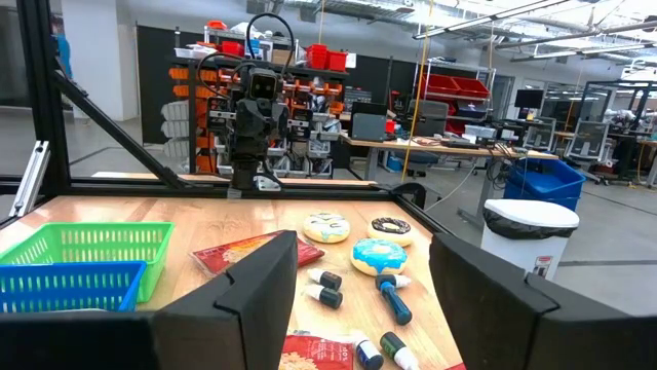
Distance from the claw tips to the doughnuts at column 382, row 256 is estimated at 38.5 cm.
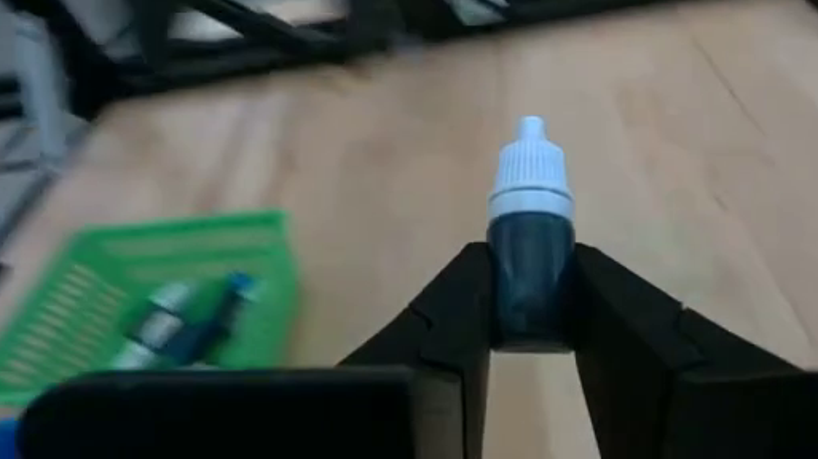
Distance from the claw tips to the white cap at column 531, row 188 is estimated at 1.7 cm.
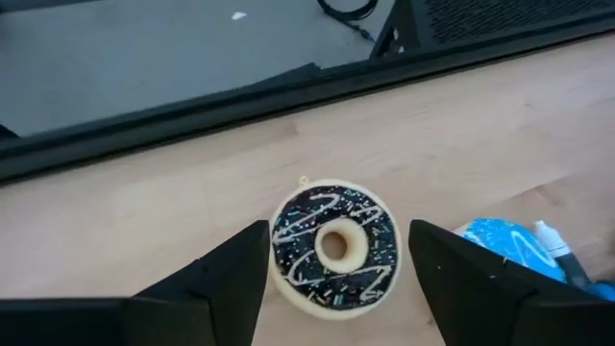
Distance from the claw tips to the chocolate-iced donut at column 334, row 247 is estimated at 8.0 cm.
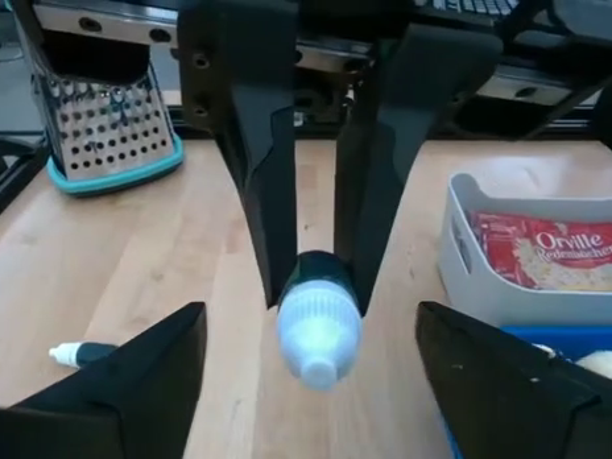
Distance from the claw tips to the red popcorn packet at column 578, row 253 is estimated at 32.2 cm.
